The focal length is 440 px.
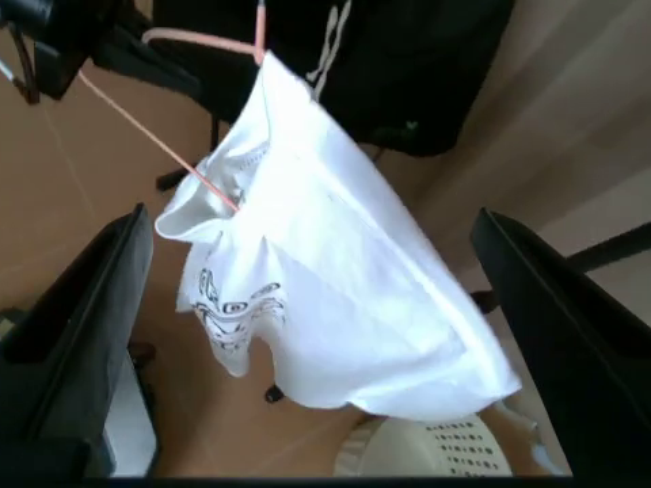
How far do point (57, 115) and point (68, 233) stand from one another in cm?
39.7

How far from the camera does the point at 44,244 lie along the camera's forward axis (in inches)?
45.12

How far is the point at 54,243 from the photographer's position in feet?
3.793

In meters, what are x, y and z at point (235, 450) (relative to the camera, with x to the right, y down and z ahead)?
(-0.227, 0.520, 1.084)

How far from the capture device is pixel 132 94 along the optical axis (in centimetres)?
137.0

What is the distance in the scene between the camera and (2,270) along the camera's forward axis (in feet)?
3.586

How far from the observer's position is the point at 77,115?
50.96 inches

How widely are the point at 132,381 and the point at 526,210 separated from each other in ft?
3.014

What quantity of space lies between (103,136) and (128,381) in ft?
2.605

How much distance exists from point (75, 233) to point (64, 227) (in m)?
0.037

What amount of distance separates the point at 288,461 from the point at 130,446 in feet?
1.350

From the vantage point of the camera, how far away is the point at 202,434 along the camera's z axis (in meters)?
1.077

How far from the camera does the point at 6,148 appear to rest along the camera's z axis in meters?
1.200

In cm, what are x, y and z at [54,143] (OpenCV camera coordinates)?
(-81.8, -30.7, 124.7)

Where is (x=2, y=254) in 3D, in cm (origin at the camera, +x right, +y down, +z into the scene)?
(-88.1, 2.8, 110.6)

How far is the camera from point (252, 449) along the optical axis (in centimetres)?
109.7

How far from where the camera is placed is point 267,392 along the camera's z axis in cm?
113.9
